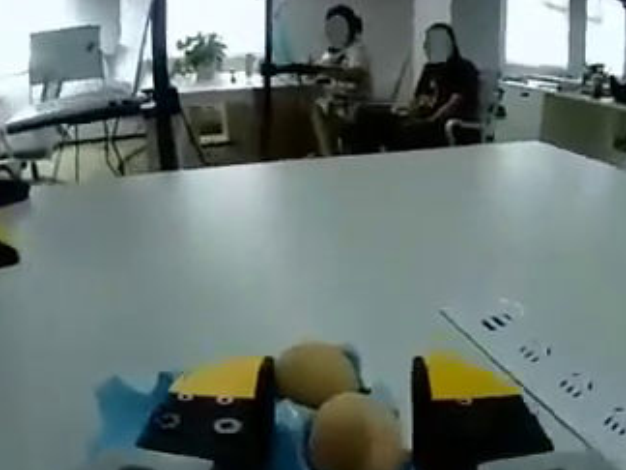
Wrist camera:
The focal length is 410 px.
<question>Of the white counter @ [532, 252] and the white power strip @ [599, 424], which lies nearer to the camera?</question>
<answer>white power strip</answer>
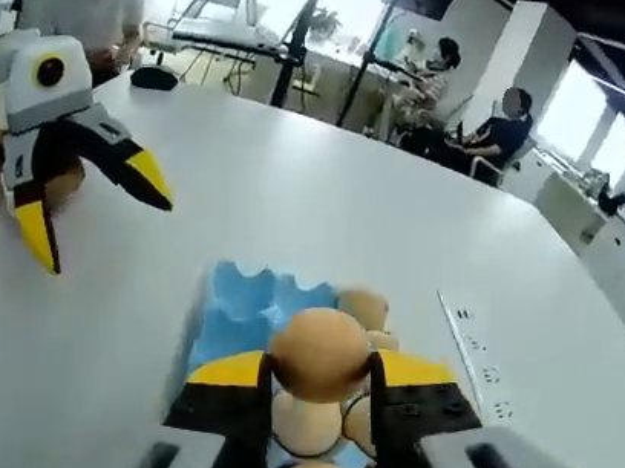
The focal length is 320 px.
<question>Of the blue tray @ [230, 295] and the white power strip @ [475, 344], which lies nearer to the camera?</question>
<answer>blue tray</answer>
